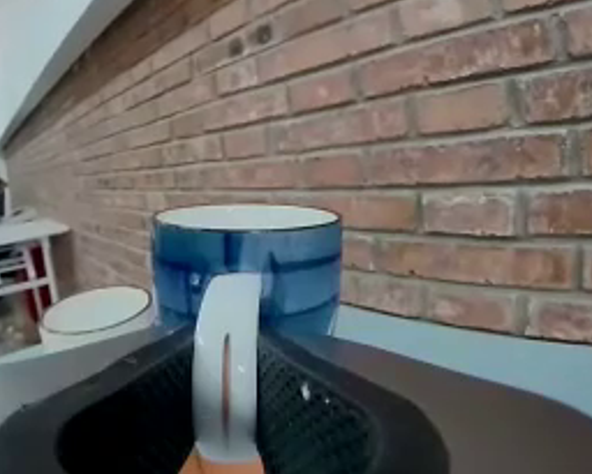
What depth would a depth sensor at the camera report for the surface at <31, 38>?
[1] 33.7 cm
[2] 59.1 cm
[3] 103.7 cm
3
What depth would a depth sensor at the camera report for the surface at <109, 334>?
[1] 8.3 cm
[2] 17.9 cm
2
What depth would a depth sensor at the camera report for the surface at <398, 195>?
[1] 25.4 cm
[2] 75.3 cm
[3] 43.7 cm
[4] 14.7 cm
3
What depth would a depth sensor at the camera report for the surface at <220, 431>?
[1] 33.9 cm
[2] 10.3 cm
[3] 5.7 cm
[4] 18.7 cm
2
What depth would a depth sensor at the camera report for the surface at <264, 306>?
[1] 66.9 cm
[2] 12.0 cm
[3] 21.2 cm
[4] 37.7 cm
2
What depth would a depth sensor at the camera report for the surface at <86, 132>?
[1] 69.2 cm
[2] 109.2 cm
2
